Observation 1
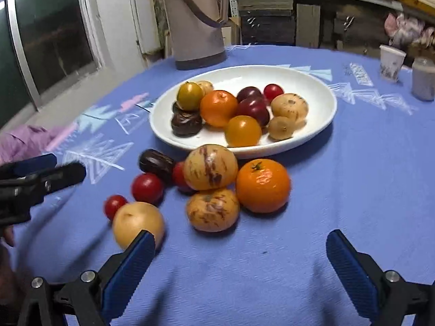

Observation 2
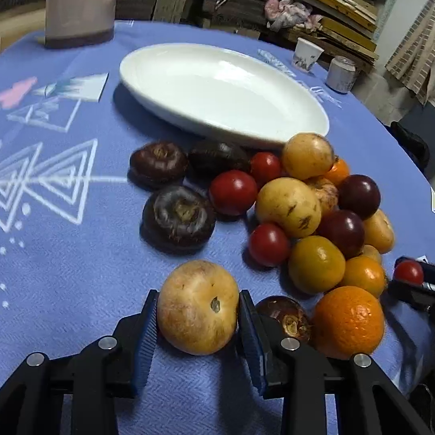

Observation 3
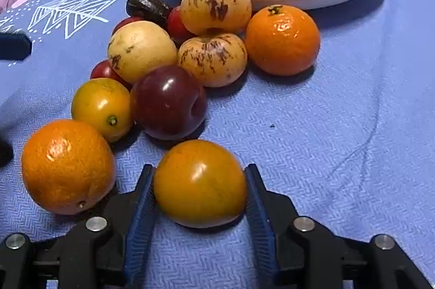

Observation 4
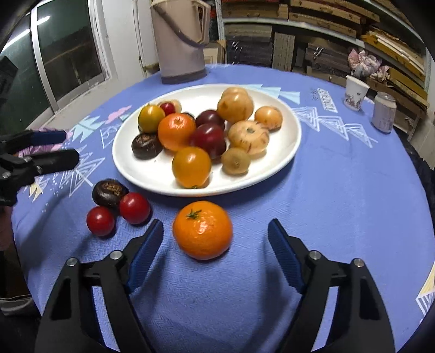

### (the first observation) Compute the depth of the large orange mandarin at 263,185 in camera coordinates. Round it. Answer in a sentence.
The depth is 6 inches.

